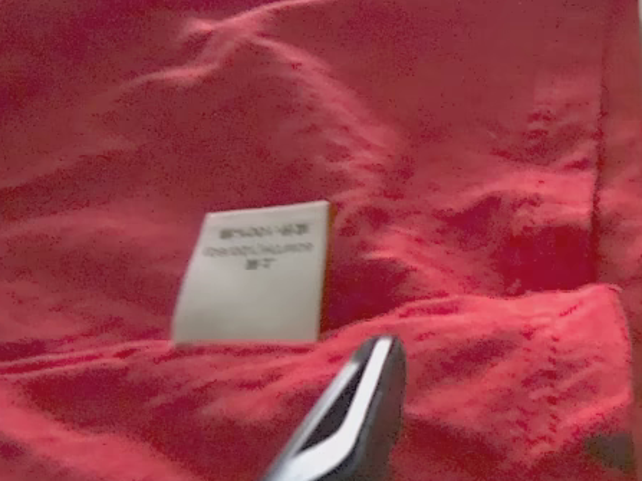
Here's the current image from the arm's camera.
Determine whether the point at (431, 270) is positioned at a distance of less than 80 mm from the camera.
no
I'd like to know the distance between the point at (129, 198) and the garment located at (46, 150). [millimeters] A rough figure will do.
28
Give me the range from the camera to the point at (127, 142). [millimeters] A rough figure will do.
186
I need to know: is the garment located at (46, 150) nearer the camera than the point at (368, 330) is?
no
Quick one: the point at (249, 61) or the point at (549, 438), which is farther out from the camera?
point at (249, 61)
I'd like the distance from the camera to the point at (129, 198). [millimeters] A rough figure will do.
179
